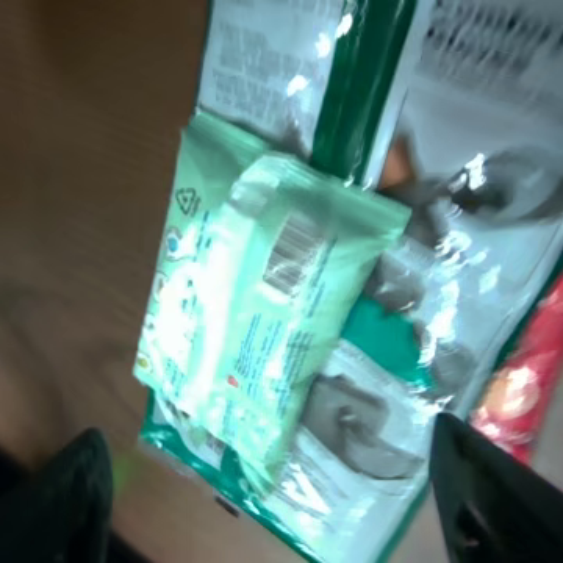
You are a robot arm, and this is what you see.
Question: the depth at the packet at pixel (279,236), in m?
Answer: About 0.161m.

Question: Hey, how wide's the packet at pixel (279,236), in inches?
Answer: roughly 2.8in

